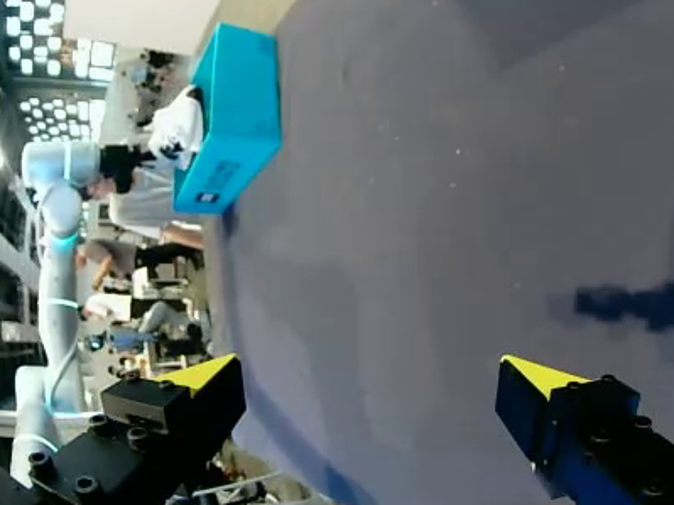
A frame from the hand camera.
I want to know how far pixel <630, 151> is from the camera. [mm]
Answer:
187 mm
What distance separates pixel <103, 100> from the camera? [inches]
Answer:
231.0 in
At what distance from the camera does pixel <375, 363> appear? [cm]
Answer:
42.5 cm
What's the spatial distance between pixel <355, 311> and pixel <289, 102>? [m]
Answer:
0.400 m
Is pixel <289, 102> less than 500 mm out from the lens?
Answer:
no
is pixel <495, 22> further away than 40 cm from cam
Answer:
no
